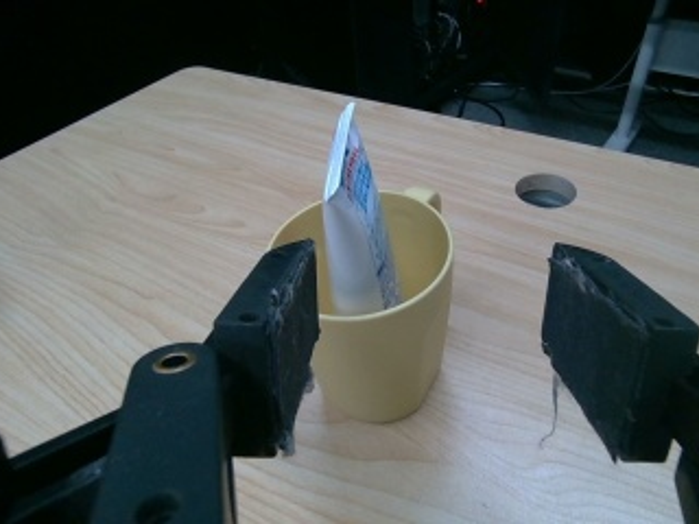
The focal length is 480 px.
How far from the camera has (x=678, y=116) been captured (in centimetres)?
163.5

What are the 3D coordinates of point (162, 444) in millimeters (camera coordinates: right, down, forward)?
(-20, 20, 54)

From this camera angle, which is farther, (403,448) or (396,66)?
(396,66)

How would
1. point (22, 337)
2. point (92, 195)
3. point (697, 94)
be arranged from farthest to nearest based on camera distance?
point (697, 94) → point (92, 195) → point (22, 337)

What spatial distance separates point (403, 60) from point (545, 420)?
56.92 inches

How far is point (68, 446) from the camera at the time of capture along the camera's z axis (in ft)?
0.217

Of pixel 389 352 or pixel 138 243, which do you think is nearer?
pixel 389 352

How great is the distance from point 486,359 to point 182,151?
1.298 feet

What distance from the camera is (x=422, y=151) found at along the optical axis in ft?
1.502

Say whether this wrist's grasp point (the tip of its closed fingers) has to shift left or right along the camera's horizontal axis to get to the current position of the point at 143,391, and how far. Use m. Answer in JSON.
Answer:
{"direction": "left", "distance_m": 0.045}

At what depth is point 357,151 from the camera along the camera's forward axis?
0.590 feet

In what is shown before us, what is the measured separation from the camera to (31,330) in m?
0.359

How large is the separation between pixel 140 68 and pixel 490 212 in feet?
3.475

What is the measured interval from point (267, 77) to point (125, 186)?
124.7cm

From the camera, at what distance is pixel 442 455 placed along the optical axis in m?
0.243

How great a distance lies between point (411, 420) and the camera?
25.9 cm

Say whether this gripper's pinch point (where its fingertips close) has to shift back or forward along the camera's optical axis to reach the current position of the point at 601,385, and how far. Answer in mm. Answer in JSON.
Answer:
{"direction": "back", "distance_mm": 34}

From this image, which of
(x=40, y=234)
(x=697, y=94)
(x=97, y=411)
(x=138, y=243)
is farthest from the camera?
(x=697, y=94)

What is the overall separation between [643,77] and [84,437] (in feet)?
5.456

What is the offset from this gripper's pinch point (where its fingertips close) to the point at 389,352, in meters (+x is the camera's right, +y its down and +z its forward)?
(-0.001, 0.033, 0.094)

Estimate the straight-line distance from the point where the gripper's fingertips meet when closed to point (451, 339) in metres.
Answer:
0.193

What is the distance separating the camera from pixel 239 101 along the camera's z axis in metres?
0.596

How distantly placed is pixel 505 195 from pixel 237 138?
0.298 m

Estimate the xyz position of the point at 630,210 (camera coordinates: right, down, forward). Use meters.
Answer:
(0.220, -0.040, 0.353)

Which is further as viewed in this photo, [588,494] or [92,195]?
[92,195]

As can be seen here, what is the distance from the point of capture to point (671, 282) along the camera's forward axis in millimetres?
298

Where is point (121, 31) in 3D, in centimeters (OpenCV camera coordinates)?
(-49.8, -50.7, 108.5)
